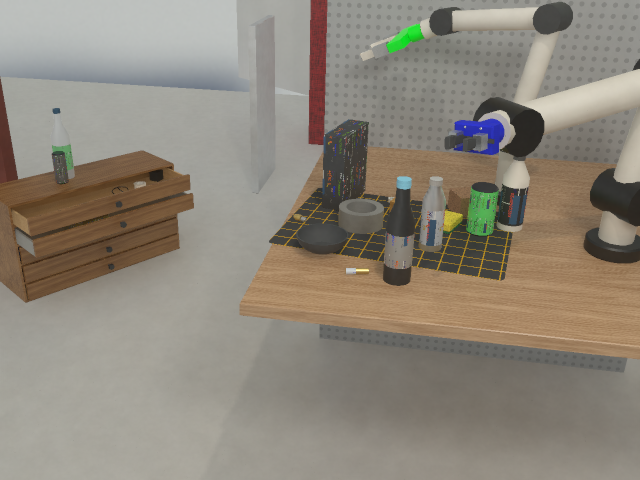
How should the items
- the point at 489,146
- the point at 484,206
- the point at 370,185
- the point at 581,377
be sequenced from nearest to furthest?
the point at 489,146
the point at 484,206
the point at 370,185
the point at 581,377

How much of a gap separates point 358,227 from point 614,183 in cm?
59.5

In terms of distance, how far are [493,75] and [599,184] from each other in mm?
717

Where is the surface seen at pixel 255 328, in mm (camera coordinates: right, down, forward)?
(-257, 353, 2773)

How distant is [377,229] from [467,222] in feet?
0.736

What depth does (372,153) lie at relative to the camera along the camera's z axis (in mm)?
2290

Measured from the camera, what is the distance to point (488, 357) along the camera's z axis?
2625 millimetres

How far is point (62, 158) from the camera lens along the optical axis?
2912 mm

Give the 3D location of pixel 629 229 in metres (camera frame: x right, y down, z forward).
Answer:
(0.707, -0.024, 1.588)

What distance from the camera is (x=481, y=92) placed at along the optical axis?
7.284 feet

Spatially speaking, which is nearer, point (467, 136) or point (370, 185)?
point (467, 136)

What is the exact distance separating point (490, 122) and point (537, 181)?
0.756m

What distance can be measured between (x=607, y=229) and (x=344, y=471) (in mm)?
1039

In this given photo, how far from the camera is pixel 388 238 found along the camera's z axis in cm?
144.9

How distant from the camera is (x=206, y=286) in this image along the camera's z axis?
3.073m

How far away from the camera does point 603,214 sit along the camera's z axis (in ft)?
5.313

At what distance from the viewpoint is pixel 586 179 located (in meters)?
2.106

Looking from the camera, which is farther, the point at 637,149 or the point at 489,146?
the point at 637,149

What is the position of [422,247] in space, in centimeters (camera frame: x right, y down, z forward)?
(24.1, 1.8, 163.7)

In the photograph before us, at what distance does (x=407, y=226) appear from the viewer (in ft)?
4.669

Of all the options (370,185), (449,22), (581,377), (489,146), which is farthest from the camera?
(581,377)

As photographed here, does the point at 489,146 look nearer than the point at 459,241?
Yes

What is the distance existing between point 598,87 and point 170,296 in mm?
2037
